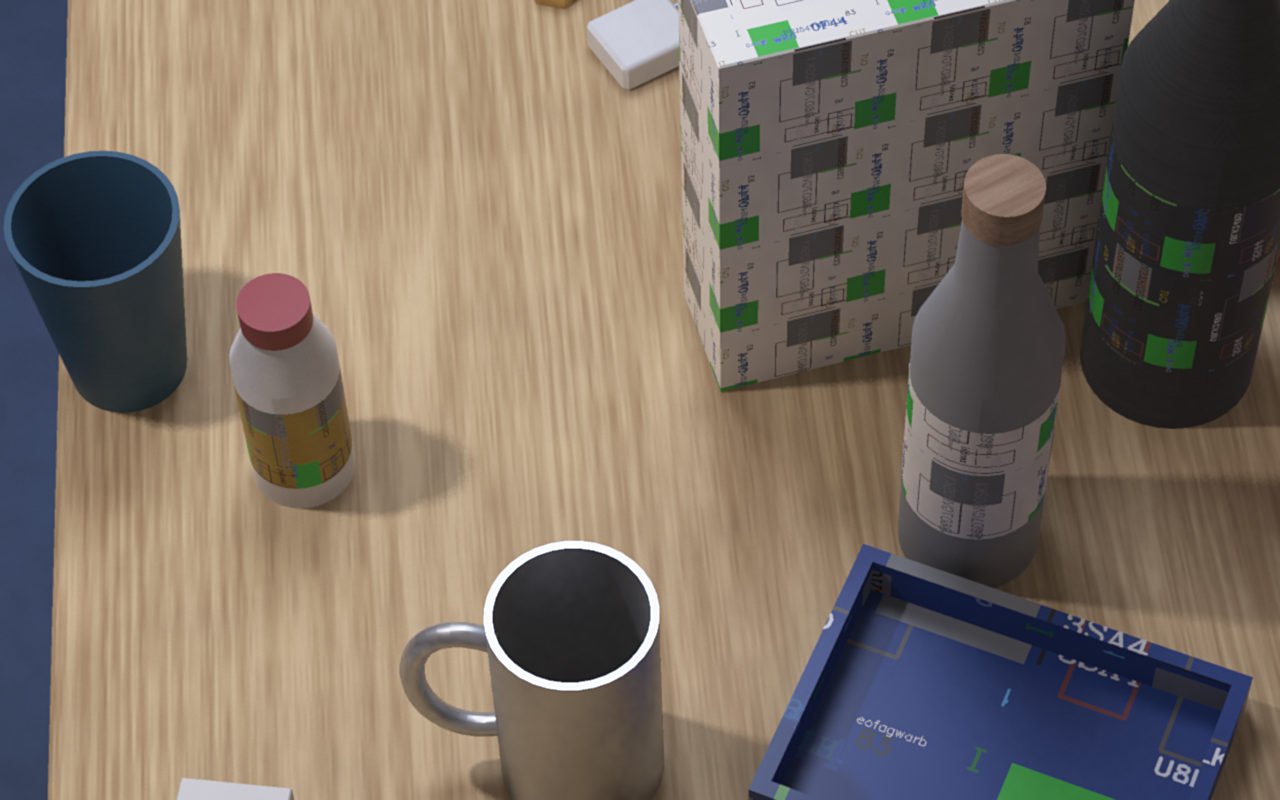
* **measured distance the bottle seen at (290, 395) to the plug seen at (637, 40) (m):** 0.3
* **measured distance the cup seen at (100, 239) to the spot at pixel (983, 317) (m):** 0.4
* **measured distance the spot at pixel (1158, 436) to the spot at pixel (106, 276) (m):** 0.5
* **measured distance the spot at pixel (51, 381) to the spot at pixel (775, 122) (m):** 1.1
